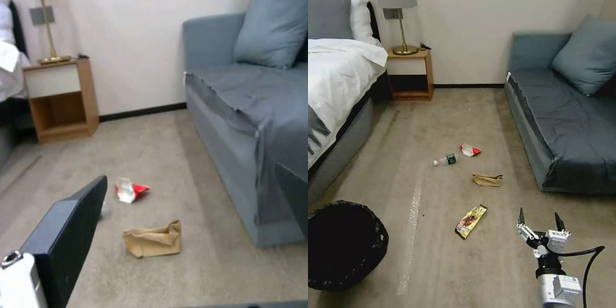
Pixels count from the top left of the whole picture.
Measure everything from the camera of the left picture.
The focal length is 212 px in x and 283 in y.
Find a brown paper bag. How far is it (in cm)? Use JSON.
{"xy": [153, 239], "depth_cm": 64.3}
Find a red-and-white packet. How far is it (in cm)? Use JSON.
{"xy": [129, 190], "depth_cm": 89.4}
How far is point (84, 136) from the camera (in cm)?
166.9
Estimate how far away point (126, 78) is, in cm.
189.0
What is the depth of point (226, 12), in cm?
183.4
